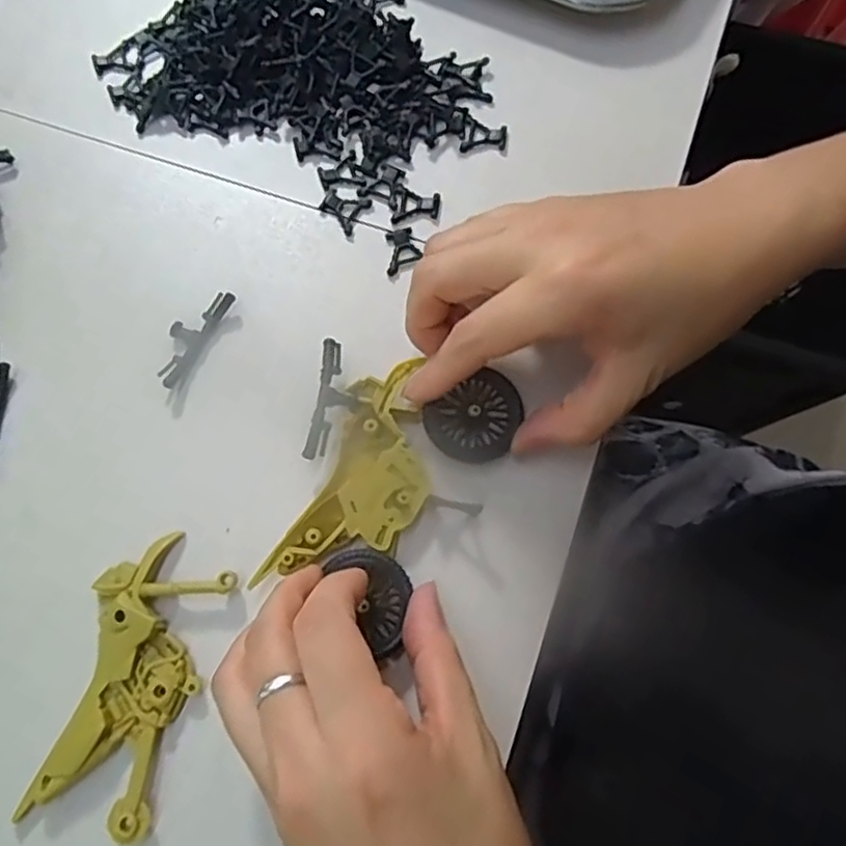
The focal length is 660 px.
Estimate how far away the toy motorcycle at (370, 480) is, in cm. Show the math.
Opposite edges: (476, 373), (384, 661)
Actual span: about 11.6 cm
Span in pixels = sqrt((476 - 384)^2 + (661 - 373)^2) = 302 px
Distance = focal length * actual span / span in pixels = 660 * 11.6 / 302 = 25.4 cm
